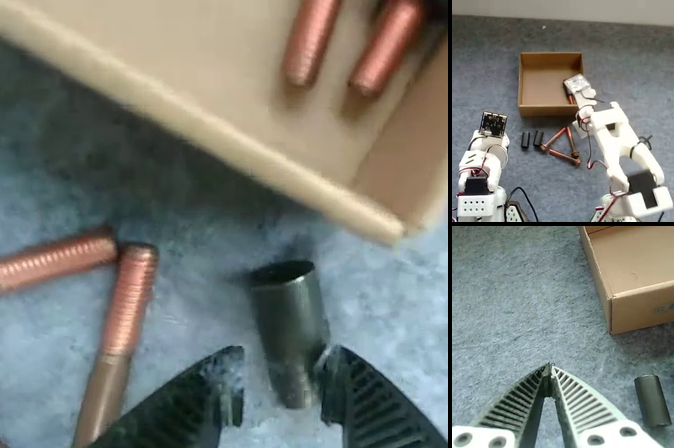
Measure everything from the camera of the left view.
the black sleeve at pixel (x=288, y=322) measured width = 1.7 centimetres
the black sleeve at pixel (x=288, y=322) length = 3.6 centimetres
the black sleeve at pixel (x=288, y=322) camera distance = 11.8 centimetres
